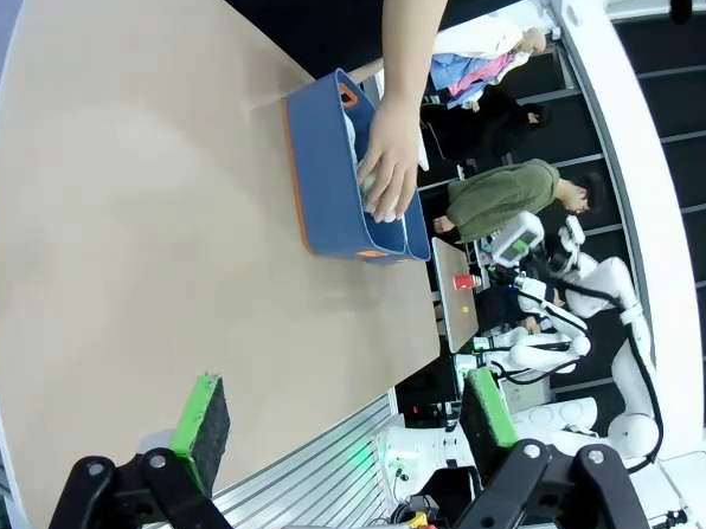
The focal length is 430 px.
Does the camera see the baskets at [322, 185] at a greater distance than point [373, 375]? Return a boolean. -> False
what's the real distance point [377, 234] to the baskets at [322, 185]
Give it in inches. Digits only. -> 7.4
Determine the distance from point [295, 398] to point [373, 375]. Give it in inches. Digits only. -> 10.5
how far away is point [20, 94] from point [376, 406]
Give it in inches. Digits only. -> 41.6
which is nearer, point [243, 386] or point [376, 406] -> point [243, 386]
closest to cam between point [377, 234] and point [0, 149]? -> point [0, 149]
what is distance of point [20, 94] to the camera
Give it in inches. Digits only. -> 9.4
